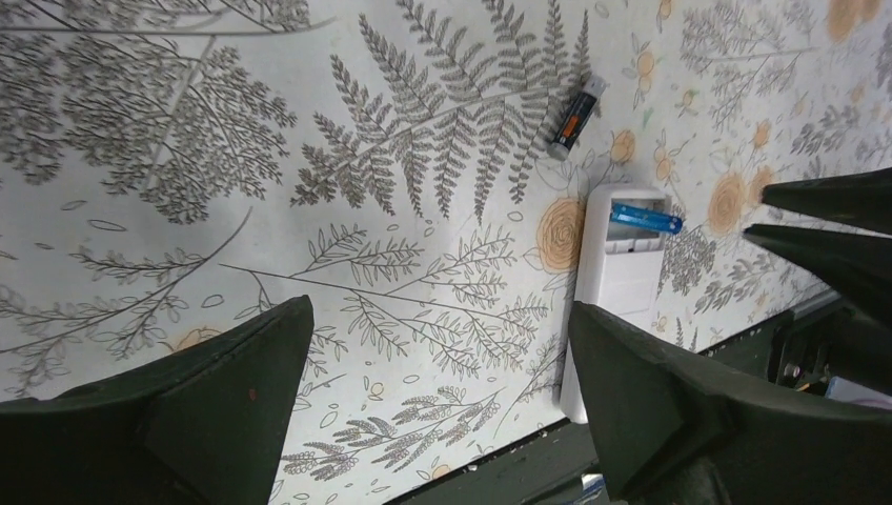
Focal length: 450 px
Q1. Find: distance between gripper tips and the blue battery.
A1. That's about 0.139 metres.

